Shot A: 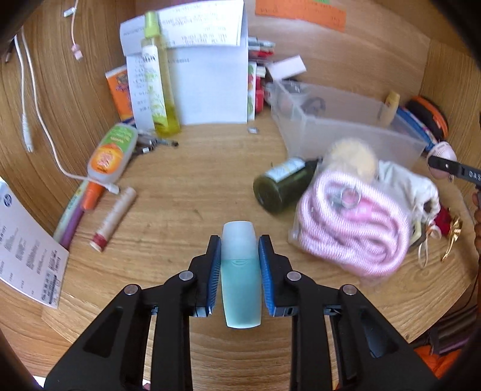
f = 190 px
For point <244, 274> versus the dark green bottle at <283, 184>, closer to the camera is point <244, 274>.
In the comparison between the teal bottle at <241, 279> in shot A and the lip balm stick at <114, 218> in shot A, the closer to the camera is the teal bottle.
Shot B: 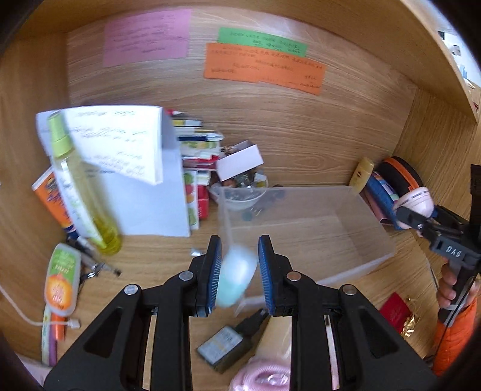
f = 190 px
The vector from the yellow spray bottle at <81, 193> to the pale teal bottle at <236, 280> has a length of 7.8 in.
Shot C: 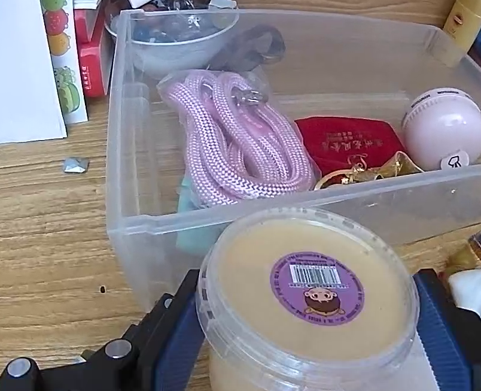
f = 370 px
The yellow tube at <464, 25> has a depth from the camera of 12.6 in.
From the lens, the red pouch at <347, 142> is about 9.6 in away.
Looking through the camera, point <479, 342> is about 2.7 in away.
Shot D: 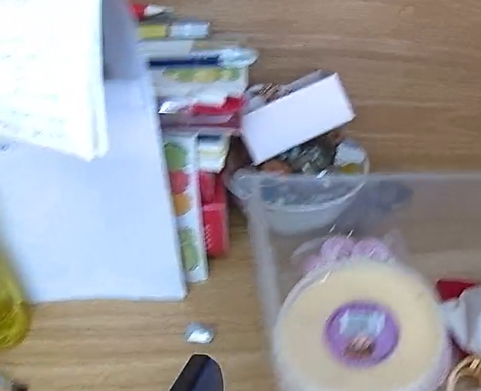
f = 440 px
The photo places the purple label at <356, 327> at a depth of 6.2 in.
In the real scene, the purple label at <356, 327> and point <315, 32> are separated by 9.4 in, point to point.
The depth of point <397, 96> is 13.8 in.
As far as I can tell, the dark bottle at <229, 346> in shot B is 5.4 in from the camera.
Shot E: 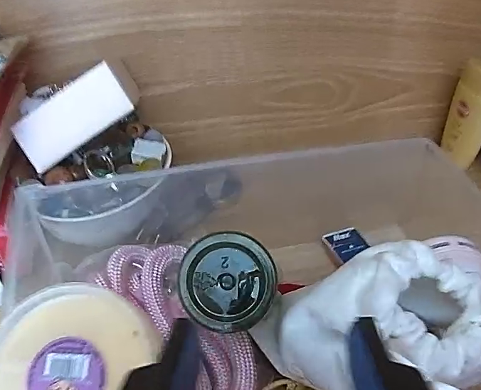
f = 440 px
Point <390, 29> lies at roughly 12.9 in from the camera.
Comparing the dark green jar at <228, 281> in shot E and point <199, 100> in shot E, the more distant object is point <199, 100> in shot E.
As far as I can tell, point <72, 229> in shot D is 10.2 in from the camera.
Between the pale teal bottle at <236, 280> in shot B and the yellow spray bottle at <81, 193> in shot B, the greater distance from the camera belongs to the yellow spray bottle.
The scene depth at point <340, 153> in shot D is 12.4 in.
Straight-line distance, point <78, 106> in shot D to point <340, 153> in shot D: 8.2 in.
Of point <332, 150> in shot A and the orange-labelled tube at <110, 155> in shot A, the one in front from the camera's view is point <332, 150> in shot A.
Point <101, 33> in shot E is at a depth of 11.1 in.
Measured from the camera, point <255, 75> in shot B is 10.1 in away.
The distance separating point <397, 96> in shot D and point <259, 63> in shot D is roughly 4.7 in.
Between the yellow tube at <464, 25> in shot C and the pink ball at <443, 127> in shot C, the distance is 8.3 in.
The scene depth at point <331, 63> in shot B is 9.6 in.
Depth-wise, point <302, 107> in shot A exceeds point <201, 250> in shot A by 6.1 in.
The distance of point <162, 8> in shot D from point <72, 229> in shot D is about 6.1 in.
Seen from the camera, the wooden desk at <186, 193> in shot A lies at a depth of 8.0 in.
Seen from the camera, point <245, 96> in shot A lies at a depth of 11.0 in.
